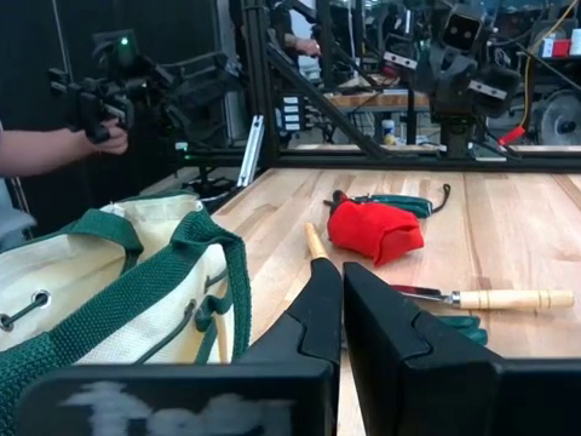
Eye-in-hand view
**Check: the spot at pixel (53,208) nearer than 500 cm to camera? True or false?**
true

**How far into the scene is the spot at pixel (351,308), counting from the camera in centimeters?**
8.9 cm

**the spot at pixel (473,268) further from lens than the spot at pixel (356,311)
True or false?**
true

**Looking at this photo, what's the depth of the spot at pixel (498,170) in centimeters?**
66.6 cm

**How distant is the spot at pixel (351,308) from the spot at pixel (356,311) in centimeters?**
0.3 cm

